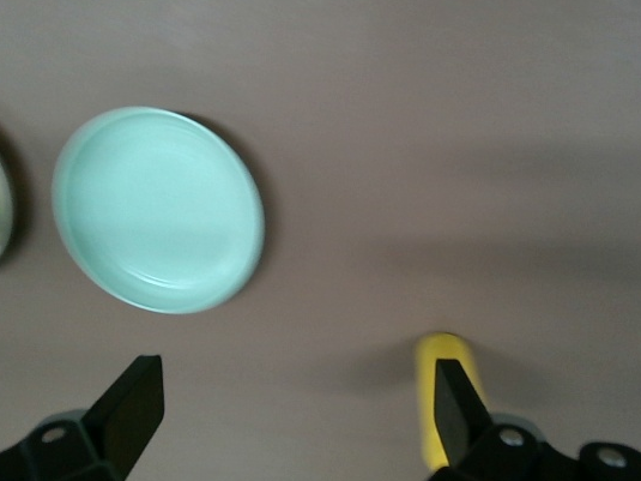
Question: From where this photo was taken, how far away is the mint green plate seen at 158,212?
Answer: about 44.9 cm

Question: Compute the x-y correction (gripper frame, no approach) needed to point the gripper at the mint green plate seen at 158,212.
Answer: left 15.6 cm / up 1.4 cm

